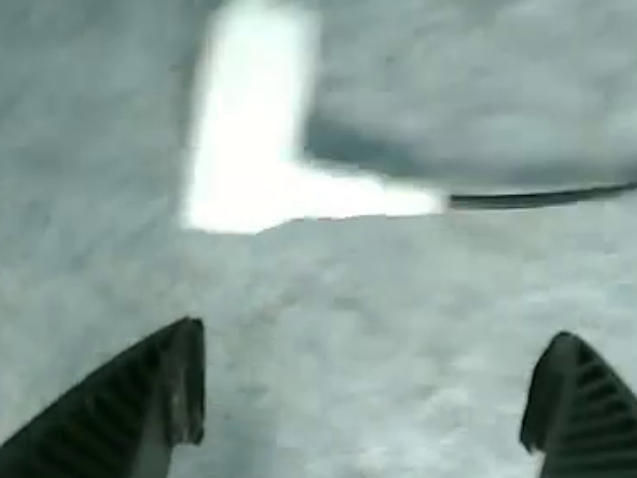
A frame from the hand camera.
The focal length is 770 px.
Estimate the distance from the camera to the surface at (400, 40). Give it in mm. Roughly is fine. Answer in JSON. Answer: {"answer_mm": 188}
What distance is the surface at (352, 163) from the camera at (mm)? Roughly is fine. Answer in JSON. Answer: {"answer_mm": 194}
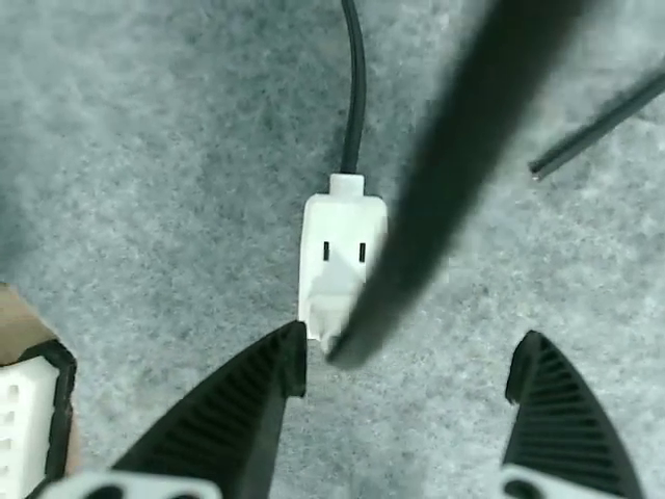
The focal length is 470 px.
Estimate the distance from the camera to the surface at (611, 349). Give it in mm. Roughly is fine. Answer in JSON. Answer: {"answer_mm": 171}
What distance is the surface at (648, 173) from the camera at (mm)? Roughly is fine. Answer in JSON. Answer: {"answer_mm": 164}
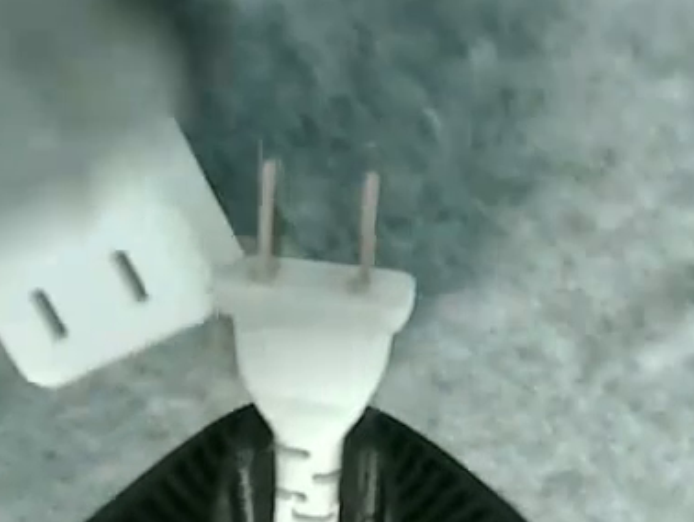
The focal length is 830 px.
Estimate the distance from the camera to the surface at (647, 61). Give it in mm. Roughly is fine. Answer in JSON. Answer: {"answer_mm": 116}
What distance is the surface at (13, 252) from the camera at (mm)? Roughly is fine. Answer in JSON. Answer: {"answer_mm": 106}
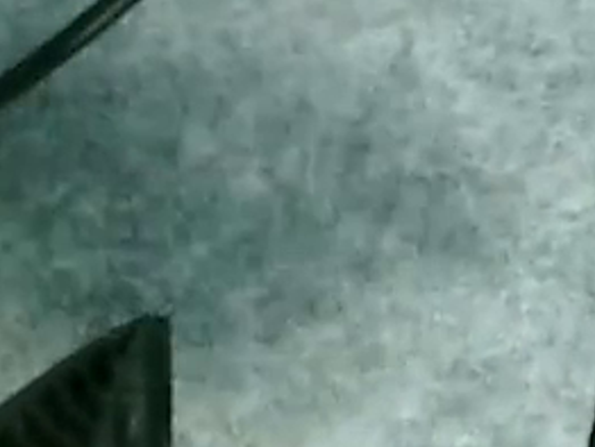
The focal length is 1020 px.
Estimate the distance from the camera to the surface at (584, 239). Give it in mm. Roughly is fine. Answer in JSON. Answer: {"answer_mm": 154}
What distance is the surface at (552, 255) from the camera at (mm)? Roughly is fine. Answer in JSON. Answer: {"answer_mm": 154}
